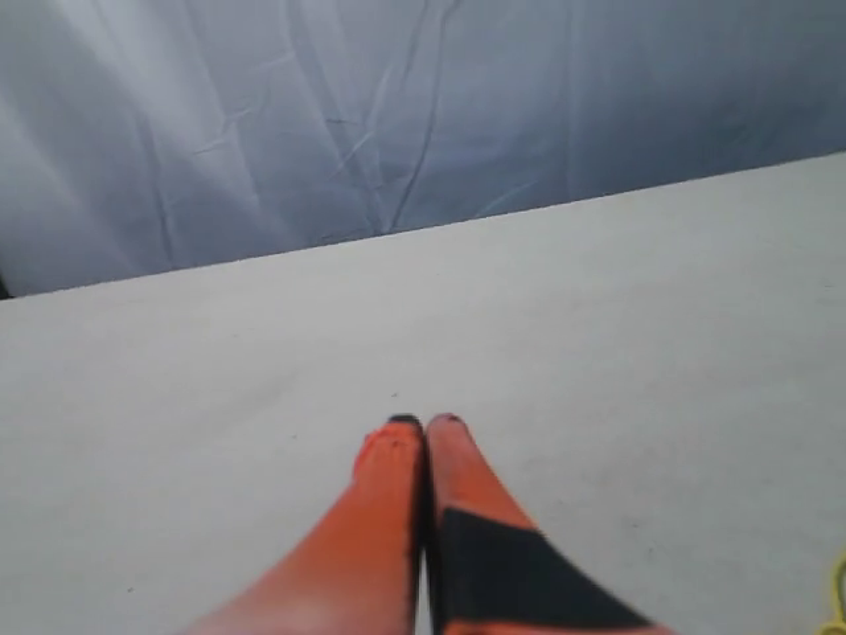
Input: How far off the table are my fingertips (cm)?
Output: 28.6 cm.
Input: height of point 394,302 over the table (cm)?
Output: 0.0 cm.
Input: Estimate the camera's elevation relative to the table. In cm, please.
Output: 38.3 cm.
